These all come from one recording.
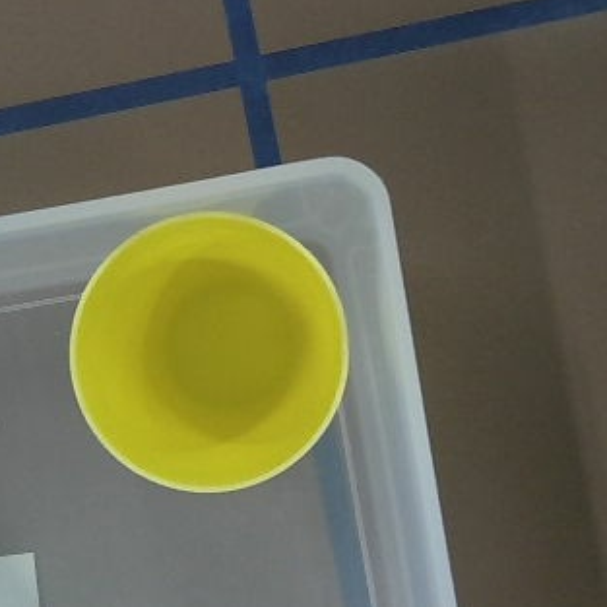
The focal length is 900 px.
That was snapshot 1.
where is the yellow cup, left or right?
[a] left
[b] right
[a] left
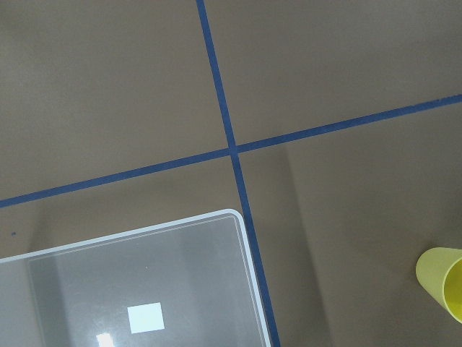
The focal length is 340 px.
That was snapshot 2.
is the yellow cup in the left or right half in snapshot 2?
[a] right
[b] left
[a] right
